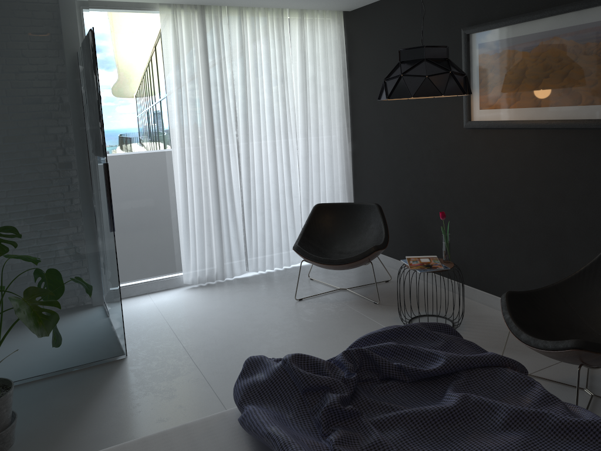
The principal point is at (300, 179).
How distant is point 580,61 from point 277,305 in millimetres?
2732

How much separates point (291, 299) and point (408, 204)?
1.34 metres

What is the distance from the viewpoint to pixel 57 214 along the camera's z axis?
3.12 meters

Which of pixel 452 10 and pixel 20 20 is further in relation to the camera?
pixel 452 10

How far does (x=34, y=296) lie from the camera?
2252mm

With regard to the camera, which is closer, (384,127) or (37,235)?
(37,235)

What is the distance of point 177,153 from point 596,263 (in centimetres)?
330

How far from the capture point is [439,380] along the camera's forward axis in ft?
5.98

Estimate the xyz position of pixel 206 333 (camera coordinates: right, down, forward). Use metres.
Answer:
(-0.66, 1.10, 3.68)

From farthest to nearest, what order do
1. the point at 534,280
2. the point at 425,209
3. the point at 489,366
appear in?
the point at 425,209 → the point at 534,280 → the point at 489,366

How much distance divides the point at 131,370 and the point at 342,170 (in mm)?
2874

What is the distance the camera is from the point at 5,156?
2972 millimetres

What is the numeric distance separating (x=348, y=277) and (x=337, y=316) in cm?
90

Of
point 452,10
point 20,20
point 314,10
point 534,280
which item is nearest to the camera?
point 20,20

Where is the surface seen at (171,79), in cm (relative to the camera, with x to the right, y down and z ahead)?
(-111, -86, 446)

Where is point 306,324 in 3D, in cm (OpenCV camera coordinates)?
(4, 105, 374)

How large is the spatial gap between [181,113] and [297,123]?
115cm

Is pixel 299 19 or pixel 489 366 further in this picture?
pixel 299 19

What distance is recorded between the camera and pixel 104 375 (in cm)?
316

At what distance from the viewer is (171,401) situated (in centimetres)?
282

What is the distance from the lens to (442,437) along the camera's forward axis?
1570 mm

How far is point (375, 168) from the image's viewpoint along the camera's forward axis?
502 centimetres

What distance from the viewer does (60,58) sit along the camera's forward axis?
305 centimetres
